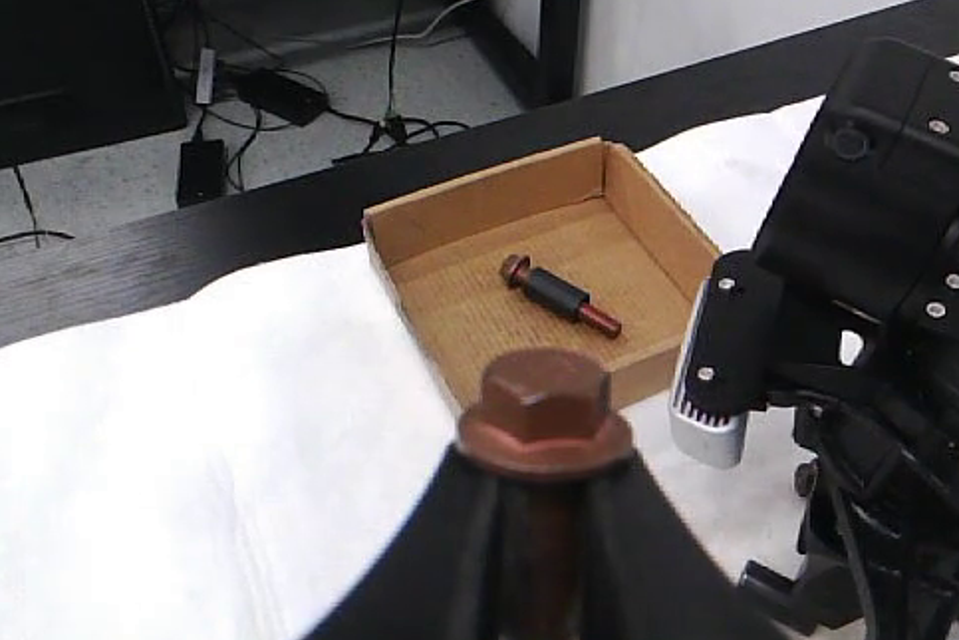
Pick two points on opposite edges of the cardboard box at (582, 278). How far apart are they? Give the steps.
True size ~ 16.6 cm
Opposite edges: (413, 333), (708, 239)
Size in the image = sqrt((708 - 413)**2 + (333 - 239)**2) = 310 px
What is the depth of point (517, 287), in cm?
54.3
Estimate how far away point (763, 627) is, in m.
0.078
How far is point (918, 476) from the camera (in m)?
0.315
